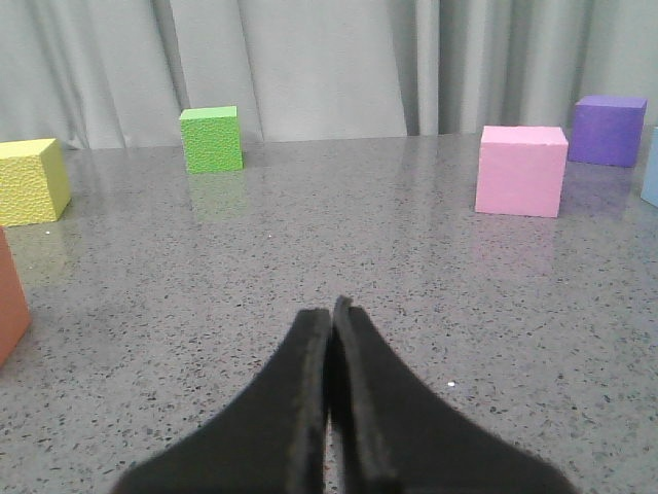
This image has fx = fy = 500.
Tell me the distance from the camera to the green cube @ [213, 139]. Approximately 54.7 centimeters.
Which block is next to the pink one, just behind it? The purple block is next to the pink one, just behind it to the right.
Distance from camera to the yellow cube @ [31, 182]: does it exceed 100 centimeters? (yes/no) No.
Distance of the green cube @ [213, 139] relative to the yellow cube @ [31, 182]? Approximately 18.3 centimeters.
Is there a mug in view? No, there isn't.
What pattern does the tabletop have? Speckled, like granite.
